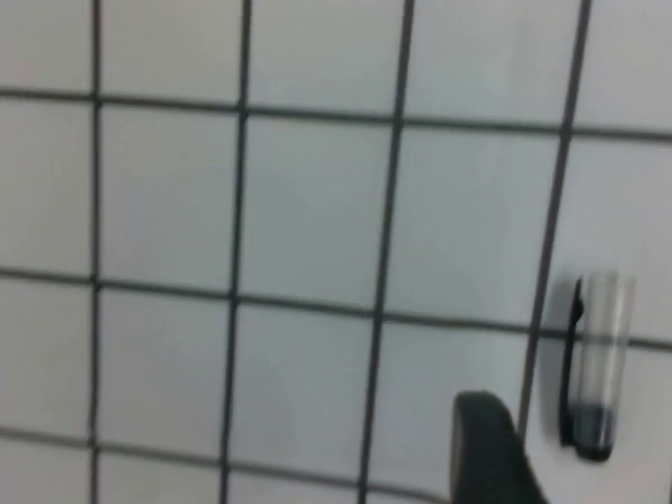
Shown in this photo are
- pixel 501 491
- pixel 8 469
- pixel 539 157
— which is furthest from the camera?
pixel 8 469

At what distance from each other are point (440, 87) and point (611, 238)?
0.07 metres

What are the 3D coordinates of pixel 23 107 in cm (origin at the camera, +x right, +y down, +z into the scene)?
(-10.3, -4.7, 22.7)

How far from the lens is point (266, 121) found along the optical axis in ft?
0.69

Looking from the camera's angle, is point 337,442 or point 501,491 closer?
point 501,491

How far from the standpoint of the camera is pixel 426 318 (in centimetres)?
21.2

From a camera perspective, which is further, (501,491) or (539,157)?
(539,157)

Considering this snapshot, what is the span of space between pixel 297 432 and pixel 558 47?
143mm

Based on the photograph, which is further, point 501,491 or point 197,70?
point 197,70

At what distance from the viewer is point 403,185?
0.21m

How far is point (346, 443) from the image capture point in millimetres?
223

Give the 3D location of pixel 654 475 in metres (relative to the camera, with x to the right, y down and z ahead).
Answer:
(0.097, 0.068, 0.206)

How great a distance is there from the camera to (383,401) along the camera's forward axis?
22.0cm

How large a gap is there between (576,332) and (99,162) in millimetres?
160

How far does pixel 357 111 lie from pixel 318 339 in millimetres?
73

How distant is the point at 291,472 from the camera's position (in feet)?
0.75

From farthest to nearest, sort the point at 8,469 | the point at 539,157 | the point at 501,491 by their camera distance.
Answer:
the point at 8,469
the point at 539,157
the point at 501,491

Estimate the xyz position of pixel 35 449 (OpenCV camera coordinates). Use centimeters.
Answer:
(-10.8, 7.1, 24.6)

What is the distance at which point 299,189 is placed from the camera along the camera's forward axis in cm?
21.3

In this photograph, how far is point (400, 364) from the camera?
8.51 inches

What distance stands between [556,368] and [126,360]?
0.464 ft

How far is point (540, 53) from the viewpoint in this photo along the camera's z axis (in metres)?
0.19
